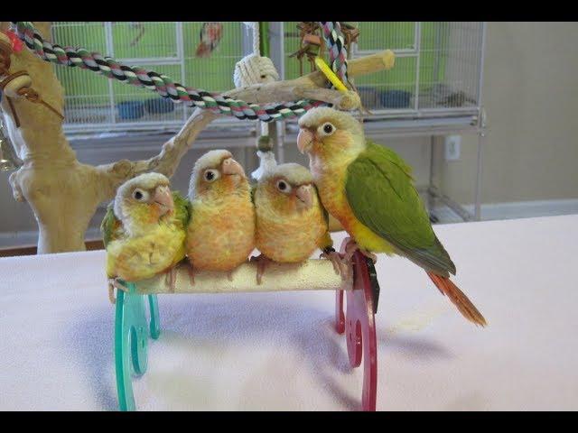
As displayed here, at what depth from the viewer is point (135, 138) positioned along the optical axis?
1542 millimetres

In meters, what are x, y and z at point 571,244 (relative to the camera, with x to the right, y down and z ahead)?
(0.50, 0.05, 1.00)

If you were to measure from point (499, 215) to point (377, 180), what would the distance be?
1.63 m

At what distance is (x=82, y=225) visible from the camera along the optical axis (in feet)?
3.32

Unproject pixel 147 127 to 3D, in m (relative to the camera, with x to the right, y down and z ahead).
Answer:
(-0.39, -0.24, 1.55)

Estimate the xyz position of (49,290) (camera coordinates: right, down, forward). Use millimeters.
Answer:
(-368, 114, 867)

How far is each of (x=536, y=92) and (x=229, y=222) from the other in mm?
1705

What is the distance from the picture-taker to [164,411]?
598 millimetres

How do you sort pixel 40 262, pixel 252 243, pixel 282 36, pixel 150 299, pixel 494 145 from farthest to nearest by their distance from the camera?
1. pixel 494 145
2. pixel 282 36
3. pixel 40 262
4. pixel 150 299
5. pixel 252 243

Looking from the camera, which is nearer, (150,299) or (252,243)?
(252,243)

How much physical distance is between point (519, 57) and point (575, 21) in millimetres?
193

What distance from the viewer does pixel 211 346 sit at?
28.3 inches

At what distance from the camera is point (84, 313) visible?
0.80m

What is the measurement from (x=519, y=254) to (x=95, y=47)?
3.92 ft

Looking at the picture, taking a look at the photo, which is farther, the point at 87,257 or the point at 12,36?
the point at 87,257

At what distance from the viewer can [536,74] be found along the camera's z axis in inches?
75.9

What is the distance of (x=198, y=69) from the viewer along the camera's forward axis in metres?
1.54

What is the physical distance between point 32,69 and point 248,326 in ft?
1.78

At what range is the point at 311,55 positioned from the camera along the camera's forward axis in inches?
30.8

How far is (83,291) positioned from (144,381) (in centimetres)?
27

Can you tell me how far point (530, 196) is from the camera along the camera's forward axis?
2072 millimetres

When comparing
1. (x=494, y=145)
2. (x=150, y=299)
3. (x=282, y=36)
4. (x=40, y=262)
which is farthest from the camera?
(x=494, y=145)

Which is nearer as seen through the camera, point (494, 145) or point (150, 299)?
point (150, 299)
